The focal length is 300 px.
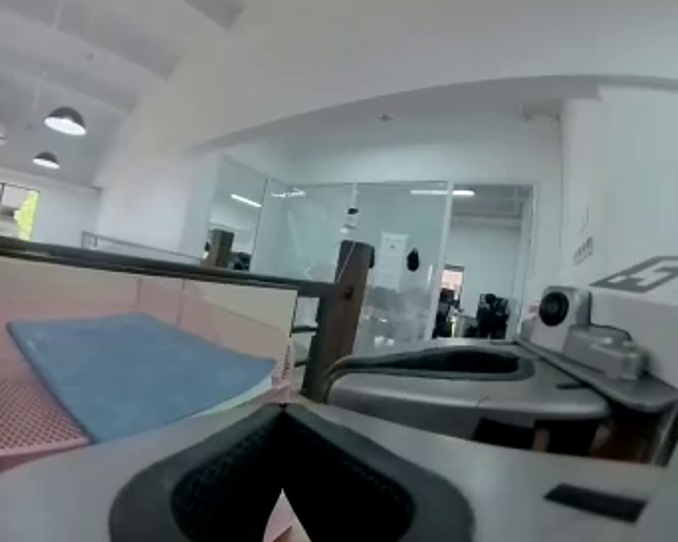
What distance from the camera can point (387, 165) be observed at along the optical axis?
3.664 meters

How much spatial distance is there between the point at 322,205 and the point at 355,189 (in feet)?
1.850

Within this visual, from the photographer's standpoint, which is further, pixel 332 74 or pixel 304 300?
pixel 332 74

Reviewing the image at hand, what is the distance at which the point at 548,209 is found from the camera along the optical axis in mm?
2695

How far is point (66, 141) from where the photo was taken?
3.972 meters

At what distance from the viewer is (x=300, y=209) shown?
4.417 m

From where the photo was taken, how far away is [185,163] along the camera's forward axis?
323.5 cm

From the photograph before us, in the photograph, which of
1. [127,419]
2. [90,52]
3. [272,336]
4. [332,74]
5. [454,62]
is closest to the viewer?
[127,419]

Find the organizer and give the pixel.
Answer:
(22, 417)

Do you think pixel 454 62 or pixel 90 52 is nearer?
pixel 454 62

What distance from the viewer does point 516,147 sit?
290.3 cm

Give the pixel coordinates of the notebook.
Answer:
[141,358]

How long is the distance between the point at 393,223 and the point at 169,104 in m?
3.317

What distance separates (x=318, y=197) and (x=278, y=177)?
70.9cm

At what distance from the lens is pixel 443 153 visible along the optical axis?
332.4cm

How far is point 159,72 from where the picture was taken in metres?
3.193

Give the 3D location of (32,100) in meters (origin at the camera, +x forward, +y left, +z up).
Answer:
(2.903, 4.927, 2.850)

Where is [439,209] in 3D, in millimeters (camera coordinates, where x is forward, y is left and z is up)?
(3420, -1167, 698)

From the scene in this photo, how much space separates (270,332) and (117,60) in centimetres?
474.3
